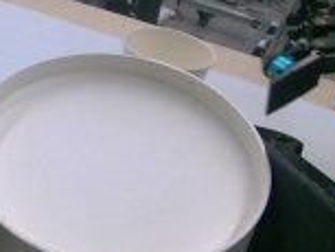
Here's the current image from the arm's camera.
Judging from the image, how far is the spot at pixel (274, 119) from the cup at (108, 220)?
[1] 43.8cm [2] 92.2cm [3] 194.3cm [4] 20.8cm
Answer:
1
By how much does the camera's distance to the spot at pixel (40, 75) exceed its distance to the cup at (108, 220)? Measure in cm.
Answer:
2.3cm
what is distance of the spot at pixel (202, 207) to the camera
[1] 8.8cm [2] 4.6cm [3] 16.8cm
Answer:
1
100cm: is the spot at pixel (29, 14) farther than that from the camera?
[1] No [2] Yes
Answer:
1
